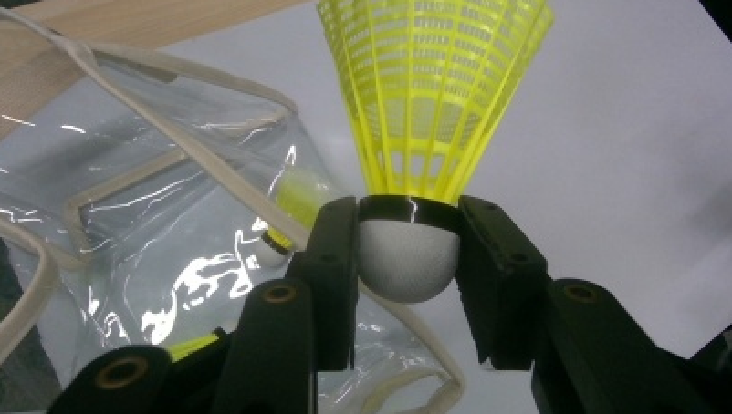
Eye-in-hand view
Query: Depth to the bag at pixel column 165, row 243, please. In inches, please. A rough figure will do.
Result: 13 in
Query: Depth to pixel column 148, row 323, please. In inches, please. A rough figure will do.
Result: 12 in
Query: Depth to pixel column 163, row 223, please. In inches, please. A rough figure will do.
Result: 13 in
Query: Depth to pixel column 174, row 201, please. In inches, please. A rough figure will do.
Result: 13 in
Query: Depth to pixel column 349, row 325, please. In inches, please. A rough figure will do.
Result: 3 in
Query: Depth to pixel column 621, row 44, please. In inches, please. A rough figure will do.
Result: 18 in
